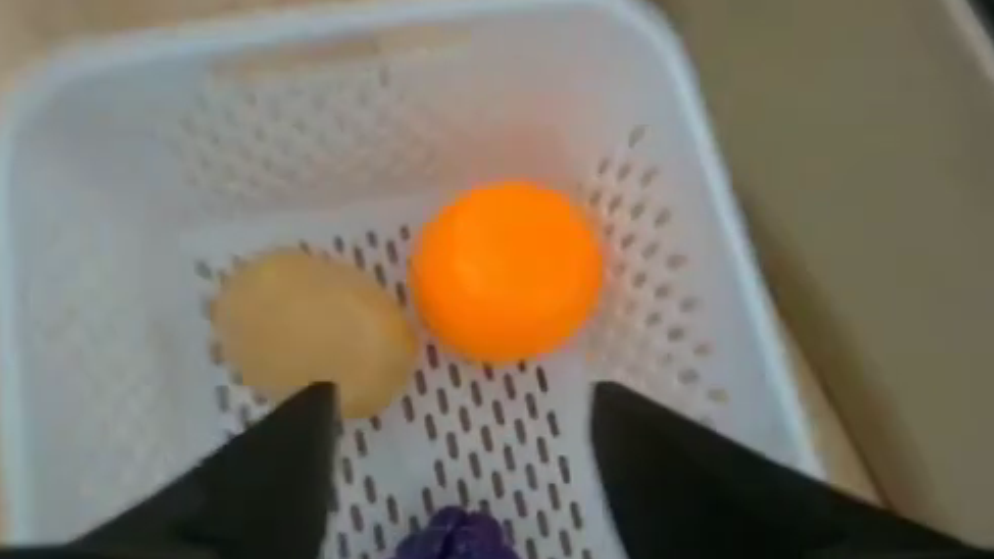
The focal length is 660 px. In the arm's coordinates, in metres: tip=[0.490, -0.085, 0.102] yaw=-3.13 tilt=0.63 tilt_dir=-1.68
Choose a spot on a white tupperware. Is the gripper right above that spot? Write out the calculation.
White tupperware: pixel (60, 356)
Going straight down, the gripper lands at: (419, 450)
Offset right in the image ≈ -0.079 m
Offset up in the image ≈ 0.014 m
Image right, in the arm's axes = (cos(yaw), sin(yaw)) = (cos(-3.13), sin(-3.13)) = (-1.000, -0.012)
Image up, in the arm's axes = (-sin(yaw), cos(yaw)) = (0.012, -1.000)
Move = offset right × image right + offset up × image up = -0.079 × (-1.000, -0.012) + 0.014 × (0.012, -1.000) = (0.079, -0.013) m
Target = tip + move = (0.490, -0.085) + (0.079, -0.013) = (0.569, -0.098) m
Distance to move = √(0.079² + (-0.013)²) = 0.080 m
Lined up (within 0.02 m)? 0.080 ≥ 0.02, so no
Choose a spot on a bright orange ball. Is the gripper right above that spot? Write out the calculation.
Bright orange ball: pixel (507, 270)
Going straight down, the gripper lands at: (419, 450)
Offset right in the image ≈ 0.018 m
Offset up in the image ≈ 0.043 m
Image right, in the arm's axes = (cos(yaw), sin(yaw)) = (cos(-3.13), sin(-3.13)) = (-1.000, -0.012)
Image up, in the arm's axes = (-sin(yaw), cos(yaw)) = (0.012, -1.000)
Move = offset right × image right + offset up × image up = 0.018 × (-1.000, -0.012) + 0.043 × (0.012, -1.000) = (-0.017, -0.043) m
Target = tip + move = (0.490, -0.085) + (-0.017, -0.043) = (0.473, -0.128) m
Distance to move = √((-0.017)² + (-0.043)²) = 0.046 m
Lined up (within 0.02 m)? 0.046 ≥ 0.02, so no
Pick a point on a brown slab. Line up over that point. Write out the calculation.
Brown slab: pixel (833, 154)
Going straight down, the gripper lands at: (419, 450)
Offset right in the image ≈ 0.138 m
Offset up in the image ≈ 0.096 m
Image right, in the arm's axes = (cos(yaw), sin(yaw)) = (cos(-3.13), sin(-3.13)) = (-1.000, -0.012)
Image up, in the arm's axes = (-sin(yaw), cos(yaw)) = (0.012, -1.000)
Move = offset right × image right + offset up × image up = 0.138 × (-1.000, -0.012) + 0.096 × (0.012, -1.000) = (-0.137, -0.098) m
Target = tip + move = (0.490, -0.085) + (-0.137, -0.098) = (0.353, -0.183) m
Distance to move = √((-0.137)² + (-0.098)²) = 0.168 m
Lined up already (within 0.02 m)? 0.168 ≥ 0.02, so no
